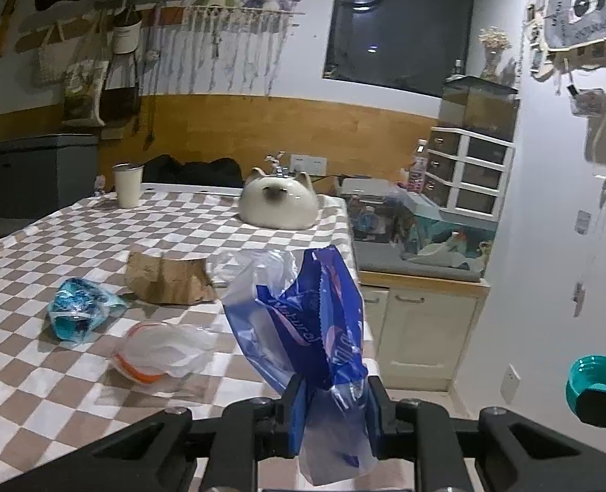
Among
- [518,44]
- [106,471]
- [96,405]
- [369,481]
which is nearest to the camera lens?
[106,471]

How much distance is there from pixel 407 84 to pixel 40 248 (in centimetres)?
165.1

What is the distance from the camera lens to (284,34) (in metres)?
1.608

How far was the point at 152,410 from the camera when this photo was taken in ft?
0.912

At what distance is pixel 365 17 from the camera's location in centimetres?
161.4

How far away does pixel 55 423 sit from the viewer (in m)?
0.241

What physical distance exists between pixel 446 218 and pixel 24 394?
127.0 cm

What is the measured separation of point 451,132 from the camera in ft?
3.924

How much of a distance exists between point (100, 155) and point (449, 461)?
2.100 m

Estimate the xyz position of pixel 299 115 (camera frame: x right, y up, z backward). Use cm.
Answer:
(-2.3, 60.2, -171.4)

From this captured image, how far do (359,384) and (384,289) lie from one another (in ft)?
3.961

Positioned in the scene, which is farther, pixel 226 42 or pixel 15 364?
pixel 226 42

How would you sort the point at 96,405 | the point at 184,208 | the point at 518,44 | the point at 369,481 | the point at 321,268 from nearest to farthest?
the point at 321,268, the point at 369,481, the point at 96,405, the point at 184,208, the point at 518,44

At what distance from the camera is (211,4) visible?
1.510 meters

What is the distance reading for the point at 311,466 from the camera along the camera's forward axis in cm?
13.5

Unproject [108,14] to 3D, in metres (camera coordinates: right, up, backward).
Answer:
(-1.012, 1.217, -1.538)

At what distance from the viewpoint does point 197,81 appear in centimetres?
168.8

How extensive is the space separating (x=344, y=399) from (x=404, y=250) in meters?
1.280

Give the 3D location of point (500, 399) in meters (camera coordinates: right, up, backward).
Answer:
(0.627, -0.478, -1.042)

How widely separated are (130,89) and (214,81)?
42.3cm

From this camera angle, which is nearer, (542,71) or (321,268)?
(321,268)

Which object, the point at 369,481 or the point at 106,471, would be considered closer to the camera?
the point at 106,471

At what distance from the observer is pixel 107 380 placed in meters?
0.306
